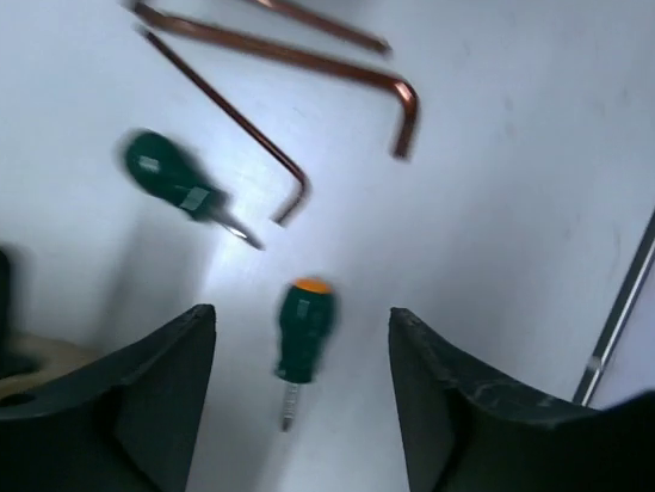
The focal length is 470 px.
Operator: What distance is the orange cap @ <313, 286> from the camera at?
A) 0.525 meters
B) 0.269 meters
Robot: B
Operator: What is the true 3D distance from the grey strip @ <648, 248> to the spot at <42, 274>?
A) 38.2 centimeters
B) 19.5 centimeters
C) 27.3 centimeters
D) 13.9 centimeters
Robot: A
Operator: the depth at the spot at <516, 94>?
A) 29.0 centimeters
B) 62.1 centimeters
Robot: A
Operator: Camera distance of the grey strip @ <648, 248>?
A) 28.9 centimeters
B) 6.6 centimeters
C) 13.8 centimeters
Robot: A
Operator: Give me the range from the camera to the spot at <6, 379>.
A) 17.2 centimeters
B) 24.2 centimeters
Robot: A
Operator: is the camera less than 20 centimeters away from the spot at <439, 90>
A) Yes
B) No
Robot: B
